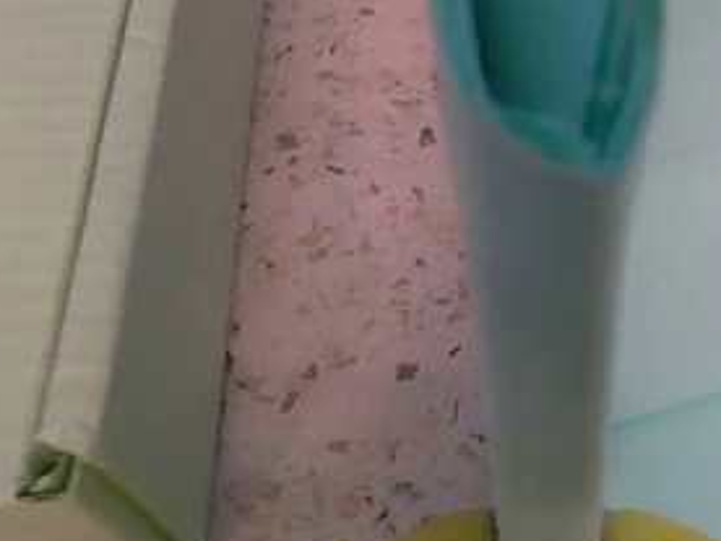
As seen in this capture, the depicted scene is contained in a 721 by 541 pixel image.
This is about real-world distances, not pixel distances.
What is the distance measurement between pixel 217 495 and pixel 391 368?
0.028 meters

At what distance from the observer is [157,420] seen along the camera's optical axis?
0.116 meters

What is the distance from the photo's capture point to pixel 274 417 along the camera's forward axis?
14.2 cm

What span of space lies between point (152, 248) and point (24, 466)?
1.08 inches

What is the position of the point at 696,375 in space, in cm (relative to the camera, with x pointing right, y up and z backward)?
(4.1, -1.3, -12.0)

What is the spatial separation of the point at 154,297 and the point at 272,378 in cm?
3.2

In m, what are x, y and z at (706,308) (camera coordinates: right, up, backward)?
(0.039, -0.004, -0.111)

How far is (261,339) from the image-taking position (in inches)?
5.85

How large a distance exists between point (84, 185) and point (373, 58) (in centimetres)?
7.0

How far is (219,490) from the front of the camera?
13.9 cm

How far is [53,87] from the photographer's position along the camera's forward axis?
12.3cm

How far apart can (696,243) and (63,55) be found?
0.252 ft

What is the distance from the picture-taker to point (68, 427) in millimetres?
100

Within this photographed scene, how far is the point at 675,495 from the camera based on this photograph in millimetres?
124

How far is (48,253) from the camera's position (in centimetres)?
11.2

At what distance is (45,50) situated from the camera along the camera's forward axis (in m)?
0.127

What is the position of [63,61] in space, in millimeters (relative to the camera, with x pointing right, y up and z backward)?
(-34, 25, -125)
